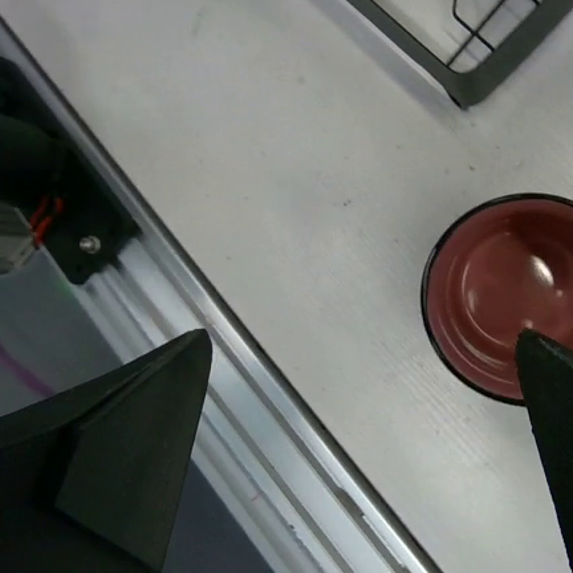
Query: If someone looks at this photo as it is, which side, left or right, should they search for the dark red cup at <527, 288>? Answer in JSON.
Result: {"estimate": "right"}
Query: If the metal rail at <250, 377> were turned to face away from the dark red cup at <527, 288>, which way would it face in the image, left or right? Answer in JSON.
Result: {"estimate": "left"}
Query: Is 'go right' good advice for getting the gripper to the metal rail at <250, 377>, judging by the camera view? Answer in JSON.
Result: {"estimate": "no"}
